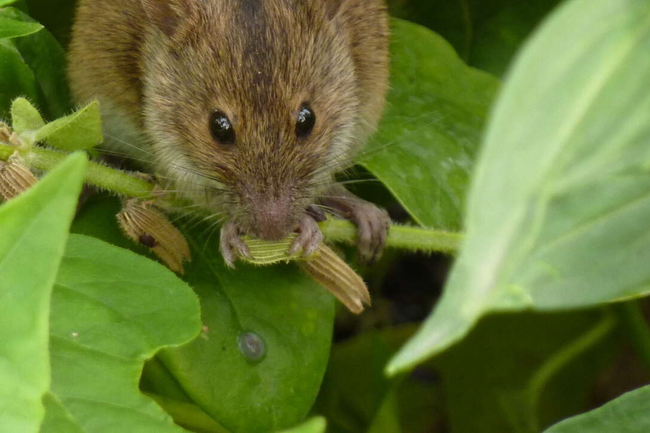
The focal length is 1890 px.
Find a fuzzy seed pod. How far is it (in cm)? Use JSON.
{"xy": [154, 232], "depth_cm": 27.8}
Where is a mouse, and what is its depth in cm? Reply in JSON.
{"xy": [236, 51], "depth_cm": 31.1}
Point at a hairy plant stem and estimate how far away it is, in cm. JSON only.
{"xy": [148, 191], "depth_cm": 27.9}
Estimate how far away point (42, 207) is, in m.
0.206
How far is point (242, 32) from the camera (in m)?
0.309
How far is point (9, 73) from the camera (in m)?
0.288
